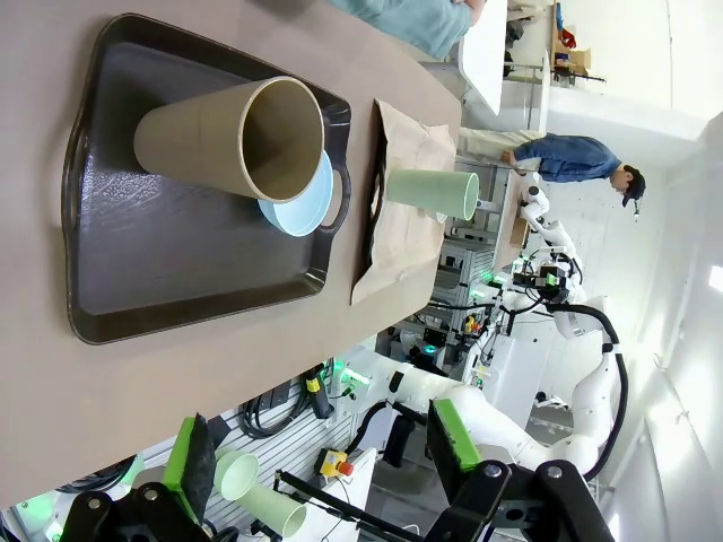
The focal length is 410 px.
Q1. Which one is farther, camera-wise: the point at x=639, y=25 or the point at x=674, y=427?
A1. the point at x=639, y=25

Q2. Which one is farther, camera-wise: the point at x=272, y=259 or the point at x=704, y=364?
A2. the point at x=704, y=364

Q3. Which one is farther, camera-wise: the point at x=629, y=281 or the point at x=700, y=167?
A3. the point at x=629, y=281

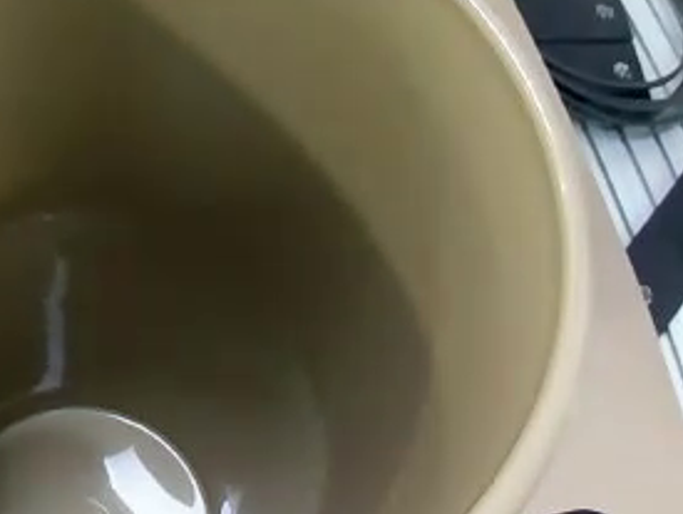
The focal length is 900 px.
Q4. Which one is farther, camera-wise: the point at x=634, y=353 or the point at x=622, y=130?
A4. the point at x=622, y=130

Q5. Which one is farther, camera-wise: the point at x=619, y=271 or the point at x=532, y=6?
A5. the point at x=532, y=6

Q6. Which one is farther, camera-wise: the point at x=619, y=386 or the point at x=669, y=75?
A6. the point at x=669, y=75

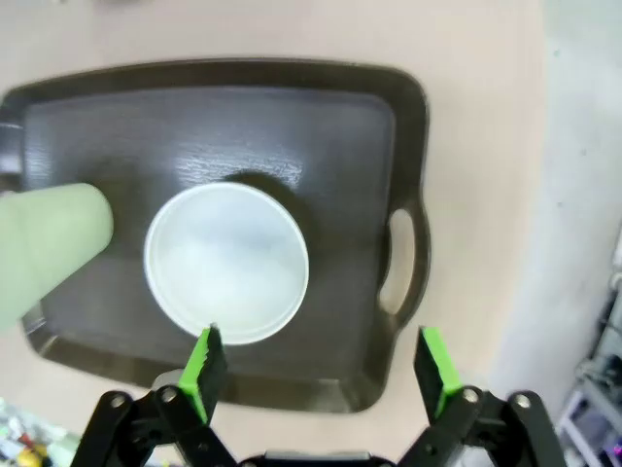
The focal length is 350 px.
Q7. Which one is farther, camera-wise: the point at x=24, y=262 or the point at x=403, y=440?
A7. the point at x=403, y=440

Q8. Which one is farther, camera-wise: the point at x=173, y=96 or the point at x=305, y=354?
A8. the point at x=305, y=354

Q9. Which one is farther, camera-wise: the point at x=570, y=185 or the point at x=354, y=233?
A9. the point at x=570, y=185

